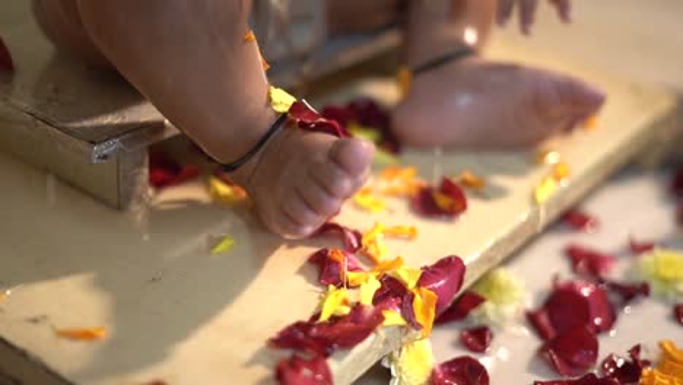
**Question:** Along whichever side is longest, how long is the red rose petal at (574, 309)?
1: 0.19 m 2: 0.09 m 3: 0.04 m 4: 0.42 m
**Answer:** 3

**Question:** How far is the black string around ankle at (257, 146) from me, looking through this camera?
1: 0.74 m 2: 1.23 m
**Answer:** 1

**Question:** How much does the yellow marigold petal at (82, 334) measure along its longest side?
**Answer:** 0.02 m

